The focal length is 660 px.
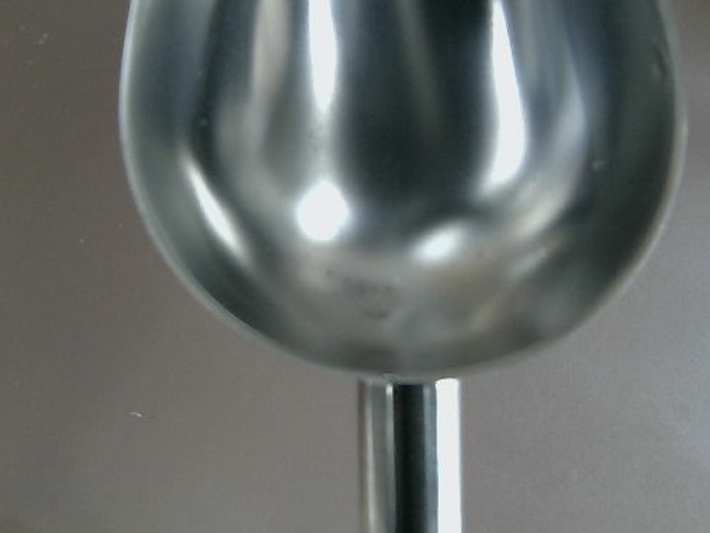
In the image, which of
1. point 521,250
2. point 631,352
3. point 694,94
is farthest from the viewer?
point 631,352

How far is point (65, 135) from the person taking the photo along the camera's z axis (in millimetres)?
302

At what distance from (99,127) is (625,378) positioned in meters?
0.311

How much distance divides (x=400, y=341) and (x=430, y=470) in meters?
0.026

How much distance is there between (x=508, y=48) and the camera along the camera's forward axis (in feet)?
0.497

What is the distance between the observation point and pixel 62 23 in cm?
29.1

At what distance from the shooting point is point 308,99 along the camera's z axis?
0.152 metres

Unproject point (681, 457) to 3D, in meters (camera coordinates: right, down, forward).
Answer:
(0.196, 0.115, 0.402)

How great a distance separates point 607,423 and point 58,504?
0.304 meters

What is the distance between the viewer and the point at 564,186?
163 millimetres

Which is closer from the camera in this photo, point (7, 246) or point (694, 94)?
point (7, 246)

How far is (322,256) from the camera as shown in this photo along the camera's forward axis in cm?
14.9

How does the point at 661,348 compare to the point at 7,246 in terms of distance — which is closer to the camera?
the point at 7,246

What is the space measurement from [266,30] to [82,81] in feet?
0.596

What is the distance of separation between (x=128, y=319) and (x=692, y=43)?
1.049ft

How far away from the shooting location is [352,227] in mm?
153

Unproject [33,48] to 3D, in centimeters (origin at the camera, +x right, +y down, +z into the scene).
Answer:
(-14.2, -9.7, 29.1)

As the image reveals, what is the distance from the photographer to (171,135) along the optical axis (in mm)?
156

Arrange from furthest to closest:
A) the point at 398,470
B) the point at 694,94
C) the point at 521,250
the point at 694,94
the point at 521,250
the point at 398,470

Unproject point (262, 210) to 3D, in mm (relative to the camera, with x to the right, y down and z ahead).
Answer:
(-22, -13, 154)

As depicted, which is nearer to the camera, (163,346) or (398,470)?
(398,470)

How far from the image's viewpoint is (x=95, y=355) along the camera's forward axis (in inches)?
12.84

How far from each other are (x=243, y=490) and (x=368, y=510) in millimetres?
274
